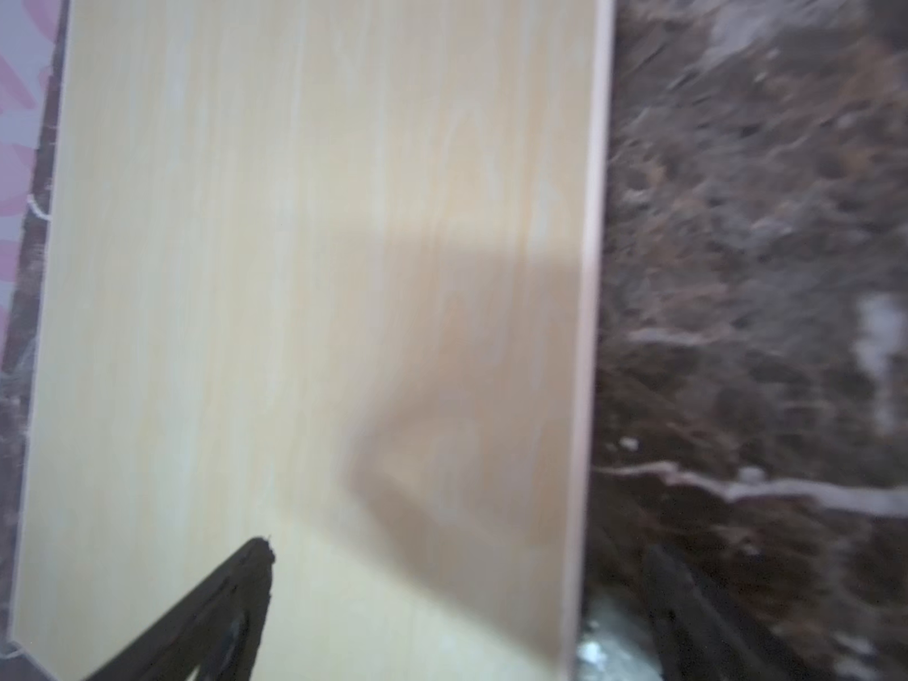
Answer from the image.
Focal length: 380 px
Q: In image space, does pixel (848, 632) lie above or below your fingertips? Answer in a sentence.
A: In the picture, pixel (848, 632) is below the fingertips.
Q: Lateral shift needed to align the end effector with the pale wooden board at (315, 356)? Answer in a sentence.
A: For the fingers to line up with the pale wooden board at (315, 356), the hand should shift 5.0 cm left.
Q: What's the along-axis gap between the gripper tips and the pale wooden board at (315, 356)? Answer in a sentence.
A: The along-axis distance from the fingertips to the pale wooden board at (315, 356) works out to 5.6 cm.
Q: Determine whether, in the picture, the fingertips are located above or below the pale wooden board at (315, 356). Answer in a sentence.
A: In the picture, the fingertips are below the pale wooden board at (315, 356).
